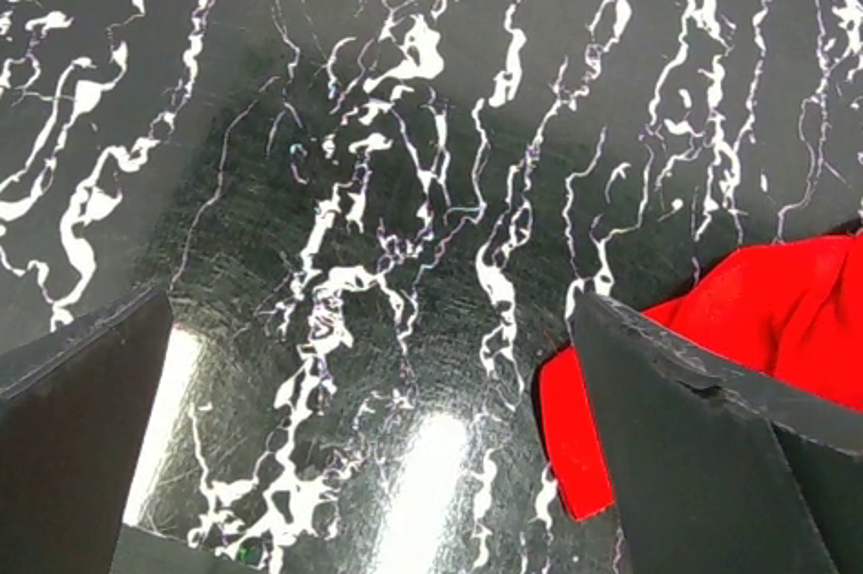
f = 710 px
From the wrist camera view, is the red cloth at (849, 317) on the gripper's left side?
Nope
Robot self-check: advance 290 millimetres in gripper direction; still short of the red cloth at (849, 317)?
Nope
